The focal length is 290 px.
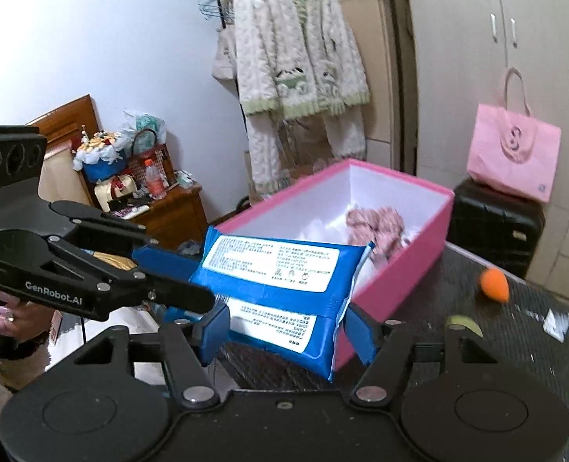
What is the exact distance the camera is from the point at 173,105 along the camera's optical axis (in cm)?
135.2

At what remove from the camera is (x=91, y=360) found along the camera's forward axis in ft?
0.216

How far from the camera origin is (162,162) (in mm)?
1221

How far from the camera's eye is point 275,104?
37.82 inches

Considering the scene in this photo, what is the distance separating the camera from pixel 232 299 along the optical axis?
17.5 centimetres

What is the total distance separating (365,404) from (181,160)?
5.296ft

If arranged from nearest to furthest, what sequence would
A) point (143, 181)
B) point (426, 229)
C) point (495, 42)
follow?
1. point (426, 229)
2. point (495, 42)
3. point (143, 181)

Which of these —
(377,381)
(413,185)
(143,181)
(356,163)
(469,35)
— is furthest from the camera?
(143,181)

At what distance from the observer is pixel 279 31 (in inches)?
34.67

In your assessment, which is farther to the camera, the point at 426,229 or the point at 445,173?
the point at 445,173

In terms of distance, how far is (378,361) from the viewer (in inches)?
2.72

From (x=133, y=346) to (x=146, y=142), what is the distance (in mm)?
1376

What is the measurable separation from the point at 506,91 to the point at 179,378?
1130mm

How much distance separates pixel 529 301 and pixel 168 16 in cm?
172.5

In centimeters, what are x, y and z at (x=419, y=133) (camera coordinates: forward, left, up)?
(103.5, -53.6, 39.2)

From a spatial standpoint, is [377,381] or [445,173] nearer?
[377,381]

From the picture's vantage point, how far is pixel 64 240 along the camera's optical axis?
0.140 m

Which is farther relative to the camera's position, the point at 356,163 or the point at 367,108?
the point at 367,108

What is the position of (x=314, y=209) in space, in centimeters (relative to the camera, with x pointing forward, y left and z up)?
(48.9, -5.0, 3.6)

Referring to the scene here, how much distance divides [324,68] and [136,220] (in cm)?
97.2

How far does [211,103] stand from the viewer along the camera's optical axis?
58.44 inches

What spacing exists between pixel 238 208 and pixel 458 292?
62.14 inches

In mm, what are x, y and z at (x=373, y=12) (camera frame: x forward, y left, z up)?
(949, -379, 941)
